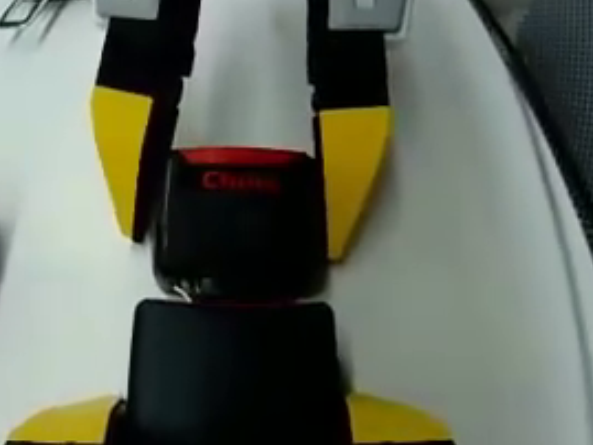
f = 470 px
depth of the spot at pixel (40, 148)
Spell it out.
sixteen centimetres
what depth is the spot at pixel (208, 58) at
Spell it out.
twenty centimetres
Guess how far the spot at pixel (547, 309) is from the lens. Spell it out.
fifteen centimetres
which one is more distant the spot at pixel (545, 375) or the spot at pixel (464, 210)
the spot at pixel (464, 210)
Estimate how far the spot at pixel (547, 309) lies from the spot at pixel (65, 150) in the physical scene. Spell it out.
nineteen centimetres
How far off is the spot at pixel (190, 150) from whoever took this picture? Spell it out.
fourteen centimetres
